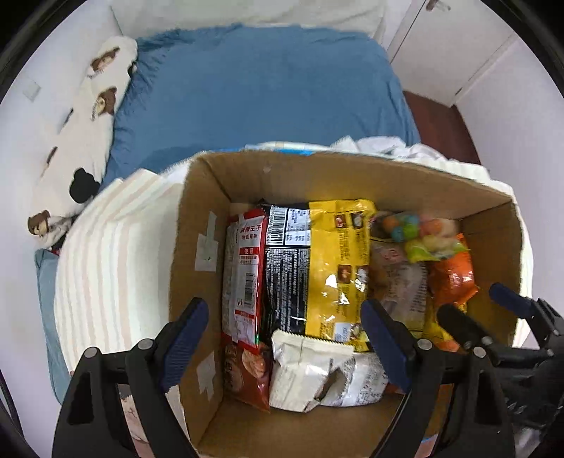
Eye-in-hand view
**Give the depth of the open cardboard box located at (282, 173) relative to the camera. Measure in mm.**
161

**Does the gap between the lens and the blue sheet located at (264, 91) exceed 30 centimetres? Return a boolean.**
true

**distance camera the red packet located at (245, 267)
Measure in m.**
0.197

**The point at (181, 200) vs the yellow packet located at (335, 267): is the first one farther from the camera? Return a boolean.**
false

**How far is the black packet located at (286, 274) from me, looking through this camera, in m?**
0.193

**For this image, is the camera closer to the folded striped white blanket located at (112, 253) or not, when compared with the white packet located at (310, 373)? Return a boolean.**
false

